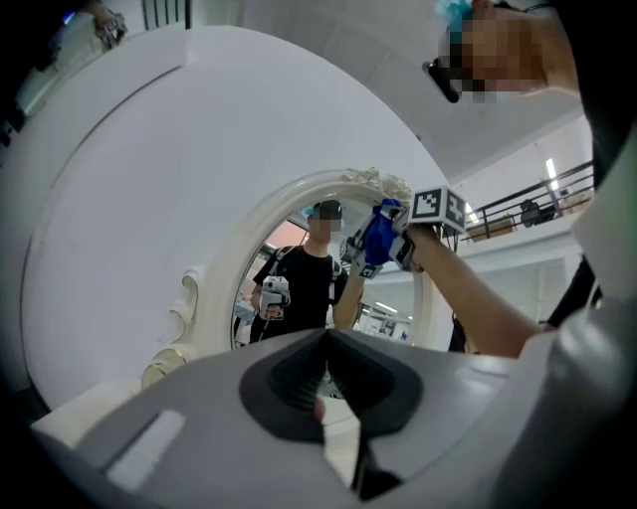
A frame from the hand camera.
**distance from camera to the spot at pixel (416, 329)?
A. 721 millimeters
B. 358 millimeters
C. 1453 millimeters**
B

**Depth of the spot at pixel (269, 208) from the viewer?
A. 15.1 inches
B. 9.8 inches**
B

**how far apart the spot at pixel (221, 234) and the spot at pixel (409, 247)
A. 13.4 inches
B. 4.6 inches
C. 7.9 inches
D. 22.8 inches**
A

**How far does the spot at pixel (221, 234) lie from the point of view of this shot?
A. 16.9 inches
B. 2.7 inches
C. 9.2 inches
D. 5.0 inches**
C

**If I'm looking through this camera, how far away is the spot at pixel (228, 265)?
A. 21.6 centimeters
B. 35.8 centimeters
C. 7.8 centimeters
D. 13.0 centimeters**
A

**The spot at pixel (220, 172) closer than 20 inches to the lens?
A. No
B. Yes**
B

